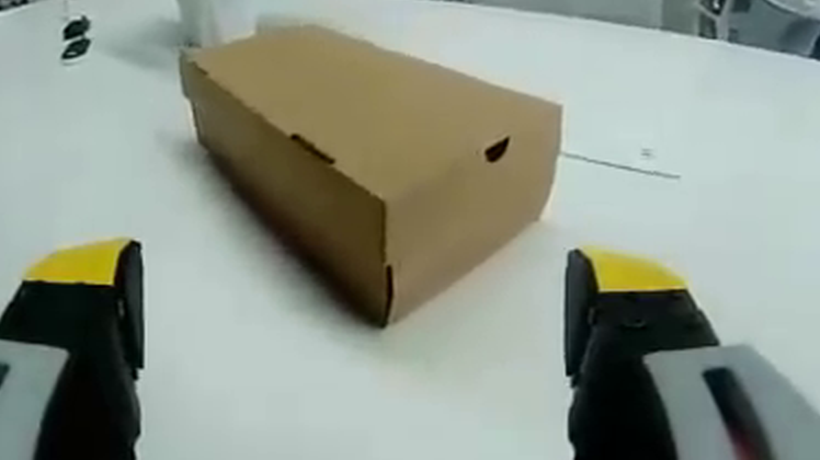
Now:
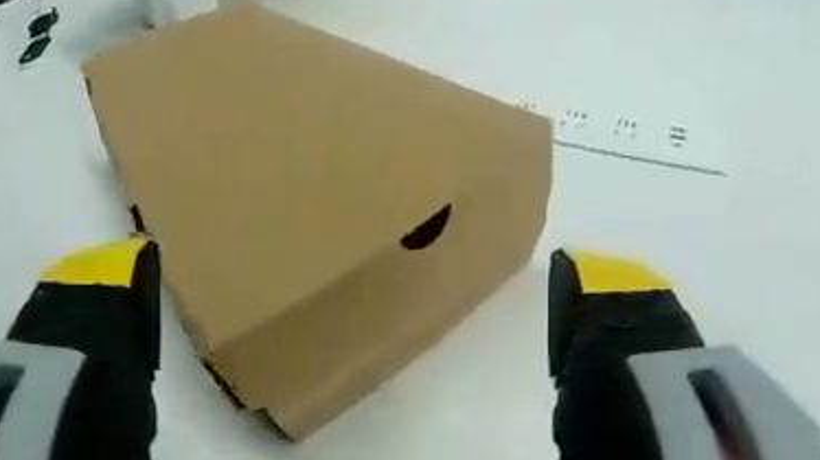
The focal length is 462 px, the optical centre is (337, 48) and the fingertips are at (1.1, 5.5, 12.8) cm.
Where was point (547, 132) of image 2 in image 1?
[558, 116]
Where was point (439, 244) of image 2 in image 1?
[497, 166]
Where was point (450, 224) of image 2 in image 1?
[504, 153]
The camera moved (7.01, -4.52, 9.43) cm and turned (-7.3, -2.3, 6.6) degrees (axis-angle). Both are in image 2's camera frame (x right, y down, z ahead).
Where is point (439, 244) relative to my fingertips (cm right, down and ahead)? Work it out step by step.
Same point in image 1: (497, 166)
Lens distortion: noticeable, but triangulation still works here
Without the rotation = (497, 166) rotated by (7.3, 2.3, -6.6) degrees = (523, 86)
Shift in y = 86 - 244 = -158 px
Pixels from centre = 86 - 48 = 38 px
Depth = (focal length * move down - pixels from centre * move ahead) / shift = (462 * (-4.52) - 38 * 9.43) / (-158) = (-2088.24 - 358.34) / (-158) = -2446.58 / (-158) = 15.5 cm
Right of the camera ≈ 3.7 cm
Down from the camera ≈ 7.2 cm
From the fingertips = (right, down, depth) - fingertips = (3.7, 7.2, 15.5) - (1.1, 5.5, 12.8) = (2.6, 1.7, 2.7) cm
Between the fingers? no
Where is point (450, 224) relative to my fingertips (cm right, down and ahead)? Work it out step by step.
Same point in image 1: (504, 153)
Lens distortion: small
Without the rotation = (504, 153) rotated by (7.3, 2.3, -6.6) degrees = (530, 73)
Shift in y = 73 - 224 = -151 px
Pixels from centre = 73 - 48 = 25 px
Depth = (focal length * move down - pixels from centre * move ahead) / shift = (462 * (-4.52) - 25 * 9.43) / (-151) = (-2088.24 - 235.75) / (-151) = -2323.99 / (-151) = 15.4 cm
Right of the camera ≈ 4.1 cm
Down from the camera ≈ 6.3 cm
From the fingertips = (right, down, depth) - fingertips = (4.1, 6.3, 15.4) - (1.1, 5.5, 12.8) = (3.0, 0.8, 2.6) cm
Between the fingers? no
